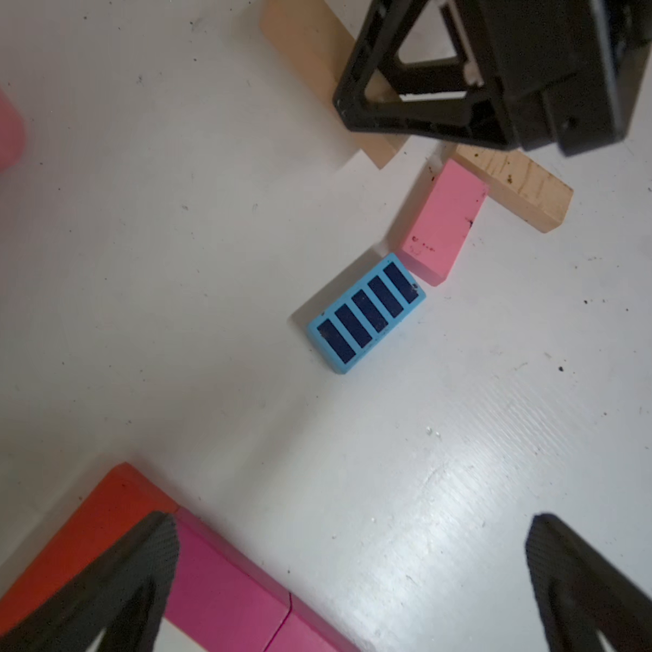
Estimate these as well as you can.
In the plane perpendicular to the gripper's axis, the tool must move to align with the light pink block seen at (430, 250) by 4cm to the right and 4cm up.
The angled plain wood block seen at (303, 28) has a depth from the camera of 16cm.
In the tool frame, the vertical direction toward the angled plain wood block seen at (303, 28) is up.
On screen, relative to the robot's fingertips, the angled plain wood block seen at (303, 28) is higher.
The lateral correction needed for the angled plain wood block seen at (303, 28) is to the left.
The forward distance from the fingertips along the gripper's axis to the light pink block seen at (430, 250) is 12cm.
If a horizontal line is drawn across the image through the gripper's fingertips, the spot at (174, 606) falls below it.
